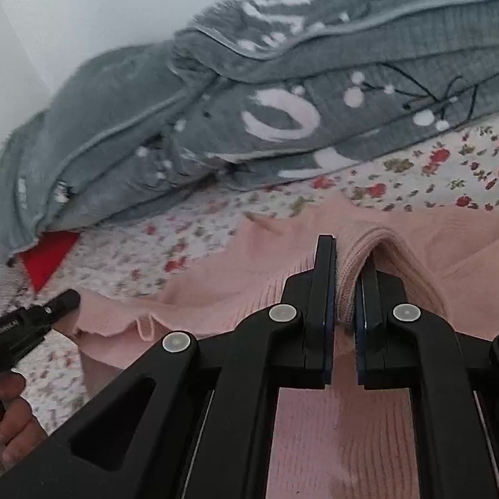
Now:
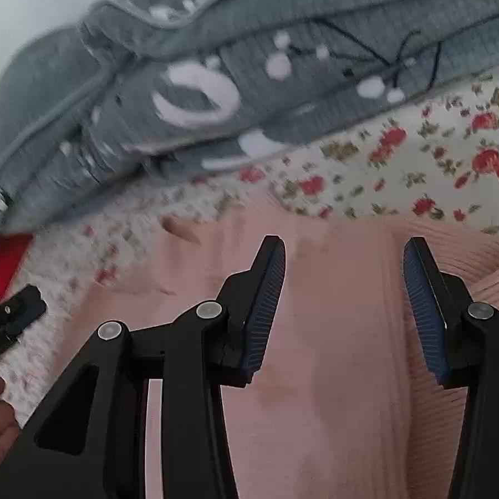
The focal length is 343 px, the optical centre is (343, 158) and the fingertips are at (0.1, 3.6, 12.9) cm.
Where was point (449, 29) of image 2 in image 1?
[484, 75]
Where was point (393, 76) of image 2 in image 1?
[441, 110]
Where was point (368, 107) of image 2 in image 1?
[422, 133]
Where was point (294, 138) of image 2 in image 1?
[361, 154]
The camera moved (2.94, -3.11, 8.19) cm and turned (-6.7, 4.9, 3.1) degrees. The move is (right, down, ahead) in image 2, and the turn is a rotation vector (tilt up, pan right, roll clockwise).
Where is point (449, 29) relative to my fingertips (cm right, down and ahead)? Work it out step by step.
Match in image 1: (484, 75)
Lens distortion: too large to triangulate
Estimated depth ≈ 24.5 cm
Right of the camera ≈ 8.2 cm
Down from the camera ≈ -10.1 cm
Offset = (right, down, depth) − fingertips = (8.2, -10.1, 24.5) − (0.1, 3.6, 12.9) = (8.1, -13.7, 11.6) cm
Would the fingertips close on that exact spot? no
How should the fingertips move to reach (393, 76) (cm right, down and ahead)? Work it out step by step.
Match in image 1: (441, 110)
Lens distortion: too large to triangulate
Estimated depth ≈ 27.0 cm
Right of the camera ≈ 4.0 cm
Down from the camera ≈ -6.7 cm
Offset = (right, down, depth) − fingertips = (4.0, -6.7, 27.0) − (0.1, 3.6, 12.9) = (3.9, -10.3, 14.1) cm
Would the fingertips close on that exact spot? no
